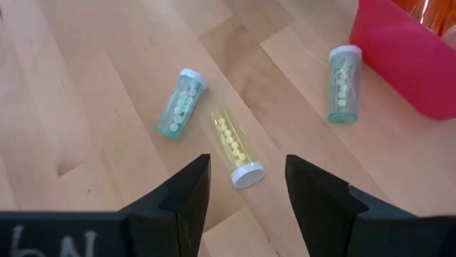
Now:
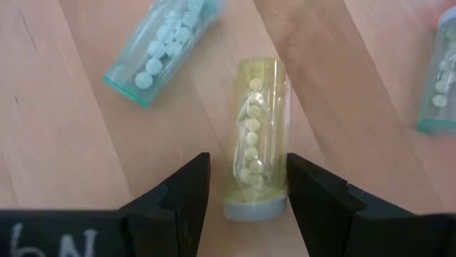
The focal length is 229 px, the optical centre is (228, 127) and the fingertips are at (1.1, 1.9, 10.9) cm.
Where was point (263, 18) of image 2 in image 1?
[230, 82]
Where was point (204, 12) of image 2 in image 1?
[197, 87]
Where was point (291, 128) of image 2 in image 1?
[256, 137]
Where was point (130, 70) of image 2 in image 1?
[167, 123]
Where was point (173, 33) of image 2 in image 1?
[184, 101]
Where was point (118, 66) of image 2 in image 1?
[161, 123]
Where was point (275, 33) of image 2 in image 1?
[238, 88]
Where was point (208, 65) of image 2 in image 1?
[205, 112]
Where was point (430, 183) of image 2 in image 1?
[350, 152]
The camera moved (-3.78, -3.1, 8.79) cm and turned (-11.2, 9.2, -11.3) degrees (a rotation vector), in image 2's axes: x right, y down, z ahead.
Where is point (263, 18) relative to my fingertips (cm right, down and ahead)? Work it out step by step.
Same point in image 1: (230, 82)
Lens distortion: small
Without the rotation = (230, 82) rotated by (11.2, -9.2, 11.3) degrees = (206, 30)
Parallax in x = 206 - 263 = -57 px
Pixels from centre = 206 - 228 = -22 px
Depth = (focal length · move right - pixels from centre · move ahead) / parallax = (229 · (-3.78) - (-22) · 8.79) / (-57) = (-865.62 - (-193.38)) / (-57) = -672.24 / (-57) = 11.8 cm
Right of the camera = (x - centre x) · depth / focal length = (263 - 228) · 11.8 / 229 = 1.8 cm
Down from the camera = (y - centre y) · depth / focal length = (18 - 127) · 11.8 / 229 = -5.6 cm
Offset = (right, down, depth) - fingertips = (1.8, -5.6, 11.8) - (1.1, 1.9, 10.9) = (0.7, -7.5, 0.9) cm
Would closing now pinch that exact spot? no
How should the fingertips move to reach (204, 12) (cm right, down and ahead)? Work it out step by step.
Same point in image 1: (197, 87)
Lens distortion: small
Without the rotation = (197, 87) rotated by (11.2, -9.2, 11.3) degrees = (170, 27)
Parallax in x = 170 - 204 = -34 px
Pixels from centre = 170 - 228 = -58 px
Depth = (focal length · move right - pixels from centre · move ahead) / parallax = (229 · (-3.78) - (-58) · 8.79) / (-34) = (-865.62 - (-509.82)) / (-34) = -355.8 / (-34) = 10.5 cm
Right of the camera = (x - centre x) · depth / focal length = (204 - 228) · 10.5 / 229 = -1.1 cm
Down from the camera = (y - centre y) · depth / focal length = (12 - 127) · 10.5 / 229 = -5.3 cm
Offset = (right, down, depth) - fingertips = (-1.1, -5.3, 10.5) - (1.1, 1.9, 10.9) = (-2.2, -7.2, -0.4) cm
Would closing now pinch that exact spot? no
